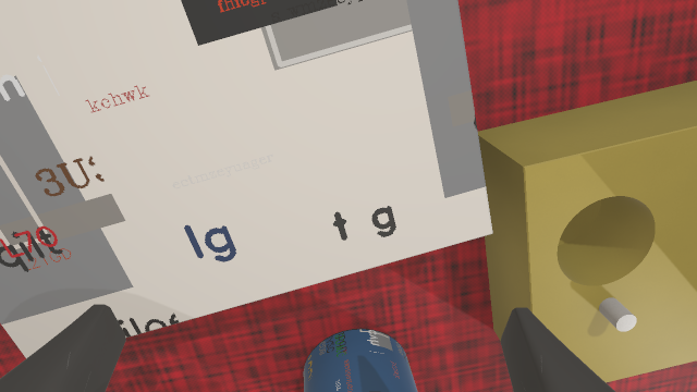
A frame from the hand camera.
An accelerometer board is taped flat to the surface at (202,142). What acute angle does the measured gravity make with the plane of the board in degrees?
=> 90°
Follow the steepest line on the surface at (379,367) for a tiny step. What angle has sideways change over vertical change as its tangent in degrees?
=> 0°
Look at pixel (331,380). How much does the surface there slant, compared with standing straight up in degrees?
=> 0°
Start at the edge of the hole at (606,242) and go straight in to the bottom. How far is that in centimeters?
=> 3.9 centimetres
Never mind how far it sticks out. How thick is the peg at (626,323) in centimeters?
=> 1.0 centimetres
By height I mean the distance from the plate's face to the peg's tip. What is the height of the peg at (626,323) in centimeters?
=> 1.3 centimetres
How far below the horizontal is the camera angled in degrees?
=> 67°
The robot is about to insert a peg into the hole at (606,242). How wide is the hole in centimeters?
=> 4.5 centimetres
